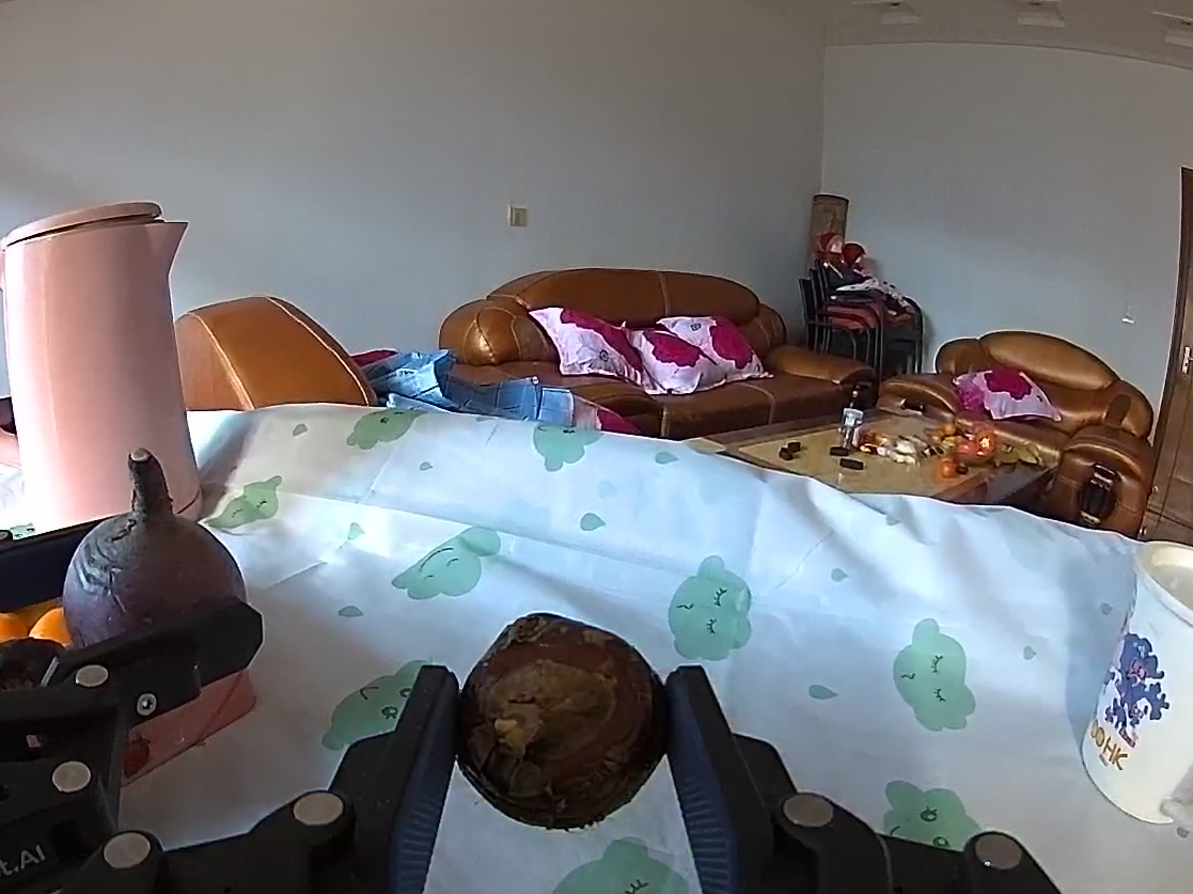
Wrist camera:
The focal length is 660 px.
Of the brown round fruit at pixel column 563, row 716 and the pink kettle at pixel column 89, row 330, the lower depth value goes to the brown round fruit.
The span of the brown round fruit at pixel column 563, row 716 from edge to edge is 3.6 centimetres.
